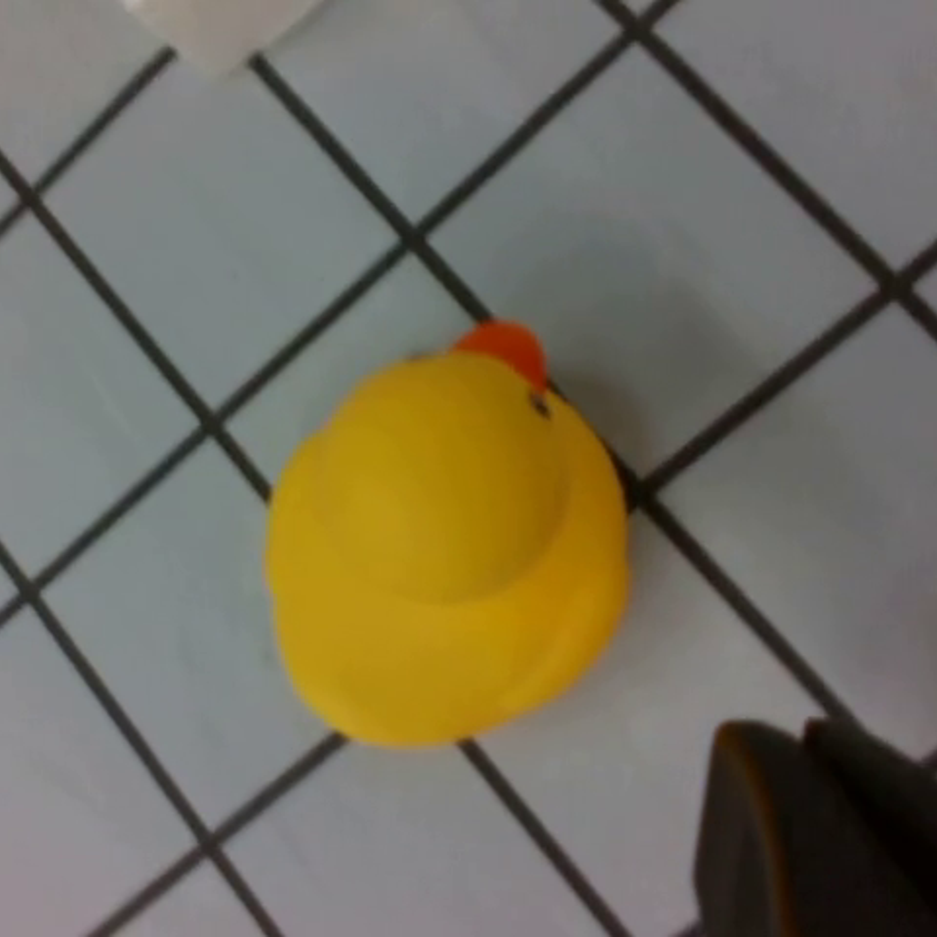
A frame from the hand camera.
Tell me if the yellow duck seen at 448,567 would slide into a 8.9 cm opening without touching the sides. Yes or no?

yes

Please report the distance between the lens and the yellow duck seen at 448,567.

Somewhere near 13 cm.

